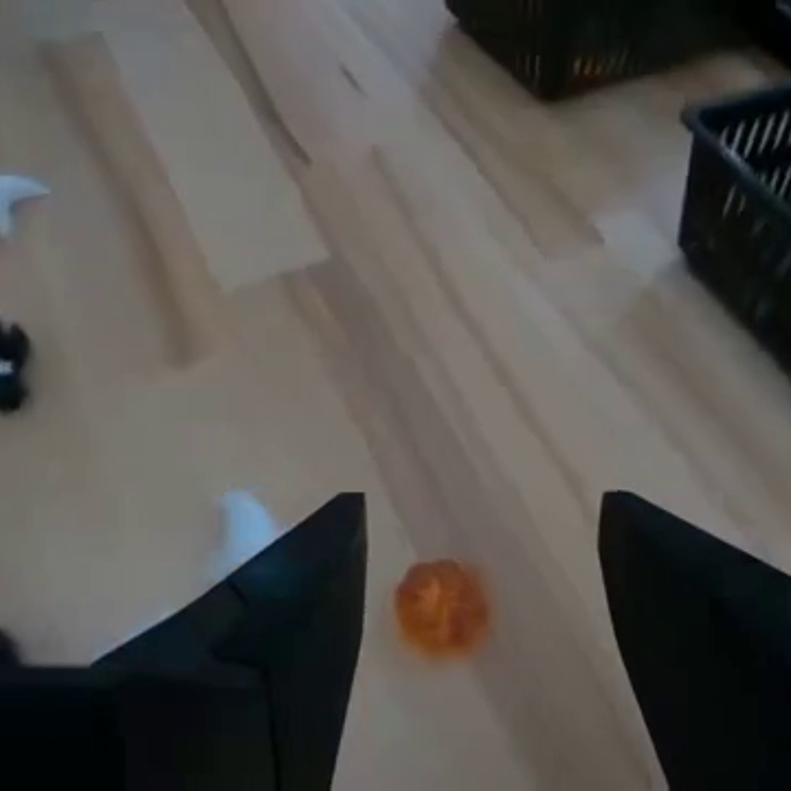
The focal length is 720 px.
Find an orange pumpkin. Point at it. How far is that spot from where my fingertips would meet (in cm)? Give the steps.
Where the fingertips would meet: at (483, 520), depth ~ 10.9 cm
Orange pumpkin: at (442, 609), depth ~ 17.9 cm
Ahead = object depth - fingertip depth = 17.9 - 10.9 = 7.0 cm
Right of the fingertips ~ -0.3 cm
Down from the fingertips ~ 3.4 cm
Distance = sqrt(ahead**2 + right**2 + down**2) = sqrt(7.0**2 + (-0.3)**2 + 3.4**2) = 7.8 cm
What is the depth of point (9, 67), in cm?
30.4
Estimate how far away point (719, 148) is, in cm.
21.4
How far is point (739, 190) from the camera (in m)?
0.214
